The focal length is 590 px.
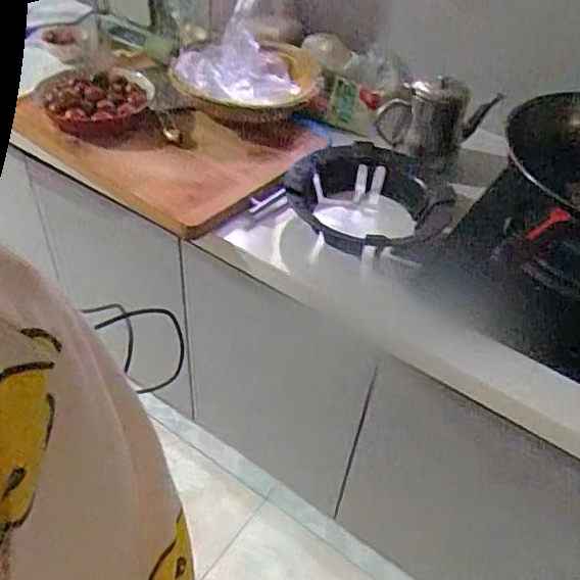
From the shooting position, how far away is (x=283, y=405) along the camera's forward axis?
125.7 cm

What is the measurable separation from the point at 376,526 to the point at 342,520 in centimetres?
7.8

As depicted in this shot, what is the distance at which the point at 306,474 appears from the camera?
1316mm

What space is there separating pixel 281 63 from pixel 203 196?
385 millimetres

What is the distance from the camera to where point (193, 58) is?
3.168 ft

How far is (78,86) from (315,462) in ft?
2.868

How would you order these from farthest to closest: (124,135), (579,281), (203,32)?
(203,32) → (124,135) → (579,281)

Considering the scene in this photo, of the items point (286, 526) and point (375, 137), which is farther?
point (286, 526)

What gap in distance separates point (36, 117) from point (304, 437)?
80.3cm

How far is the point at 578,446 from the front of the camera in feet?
2.274

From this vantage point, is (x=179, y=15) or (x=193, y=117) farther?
(x=179, y=15)

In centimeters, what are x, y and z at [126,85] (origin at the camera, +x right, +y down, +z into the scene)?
(-28.3, -35.4, 102.7)

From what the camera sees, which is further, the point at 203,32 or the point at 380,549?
the point at 380,549

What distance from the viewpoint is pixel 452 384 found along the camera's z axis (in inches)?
29.96

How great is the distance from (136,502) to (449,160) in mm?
860

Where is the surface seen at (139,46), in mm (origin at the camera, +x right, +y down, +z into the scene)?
(-306, -495, 1208)

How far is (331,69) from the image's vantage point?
1135mm

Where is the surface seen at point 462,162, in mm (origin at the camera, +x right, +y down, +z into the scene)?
(290, -214, 1003)

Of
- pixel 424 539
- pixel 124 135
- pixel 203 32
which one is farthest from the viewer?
pixel 424 539

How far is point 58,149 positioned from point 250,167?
314 mm

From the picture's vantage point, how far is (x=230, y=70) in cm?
102.0

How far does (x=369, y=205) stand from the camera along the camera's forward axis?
981mm

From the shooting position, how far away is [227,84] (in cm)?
99.9
